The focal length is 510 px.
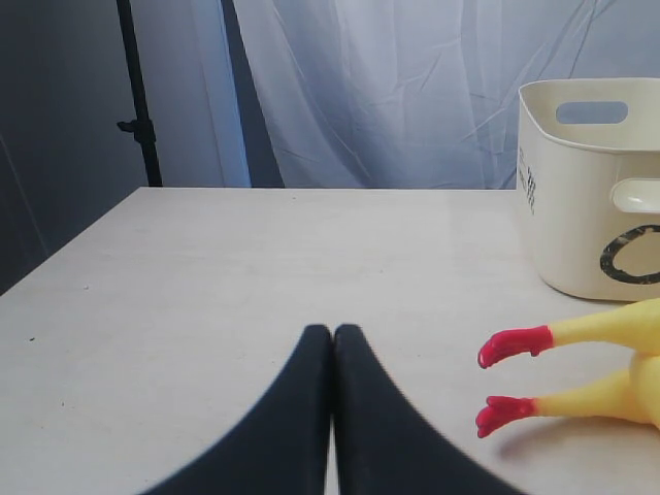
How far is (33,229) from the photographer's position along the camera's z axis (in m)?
1.42

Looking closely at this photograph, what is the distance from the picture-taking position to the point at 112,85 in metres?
1.13

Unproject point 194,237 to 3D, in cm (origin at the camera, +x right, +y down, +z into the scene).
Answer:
(-16.2, 1.6, 61.4)

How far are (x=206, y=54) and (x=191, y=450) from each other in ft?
2.89

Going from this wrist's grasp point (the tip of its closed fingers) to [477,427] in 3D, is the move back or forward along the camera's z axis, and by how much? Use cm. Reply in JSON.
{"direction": "forward", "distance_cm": 19.2}

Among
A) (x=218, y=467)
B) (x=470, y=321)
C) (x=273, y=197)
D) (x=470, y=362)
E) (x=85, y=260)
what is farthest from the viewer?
(x=273, y=197)

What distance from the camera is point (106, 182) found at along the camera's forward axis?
1.27m

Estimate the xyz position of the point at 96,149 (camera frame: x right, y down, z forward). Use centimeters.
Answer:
(-55.7, -18.1, 122.8)

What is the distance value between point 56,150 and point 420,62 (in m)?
0.95

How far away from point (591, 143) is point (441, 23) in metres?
0.28

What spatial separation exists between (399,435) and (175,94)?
1.15 m

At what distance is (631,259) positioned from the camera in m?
0.42

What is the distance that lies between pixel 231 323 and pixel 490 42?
55.5cm

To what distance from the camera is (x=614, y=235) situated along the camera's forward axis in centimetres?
40.9

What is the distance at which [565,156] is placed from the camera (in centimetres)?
40.4

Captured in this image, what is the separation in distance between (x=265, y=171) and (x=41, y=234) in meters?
0.76

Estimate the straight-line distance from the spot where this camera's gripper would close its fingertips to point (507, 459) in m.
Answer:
0.26

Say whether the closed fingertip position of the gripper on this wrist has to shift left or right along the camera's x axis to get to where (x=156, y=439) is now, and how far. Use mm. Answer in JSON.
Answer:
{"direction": "left", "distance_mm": 120}

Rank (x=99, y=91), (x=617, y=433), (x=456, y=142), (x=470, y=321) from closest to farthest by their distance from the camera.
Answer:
(x=617, y=433) < (x=470, y=321) < (x=456, y=142) < (x=99, y=91)

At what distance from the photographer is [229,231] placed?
62.1cm

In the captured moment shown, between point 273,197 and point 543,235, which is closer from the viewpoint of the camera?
point 543,235

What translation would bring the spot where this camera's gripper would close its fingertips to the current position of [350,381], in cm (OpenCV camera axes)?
(0.2, -0.4, -3.0)

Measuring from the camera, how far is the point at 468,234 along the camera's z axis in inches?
22.63

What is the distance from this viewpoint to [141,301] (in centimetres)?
50.2

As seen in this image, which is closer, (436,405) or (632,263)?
(436,405)

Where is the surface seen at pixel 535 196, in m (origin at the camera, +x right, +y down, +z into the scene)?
(0.189, -0.025, 0.465)

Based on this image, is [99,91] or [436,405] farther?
[99,91]
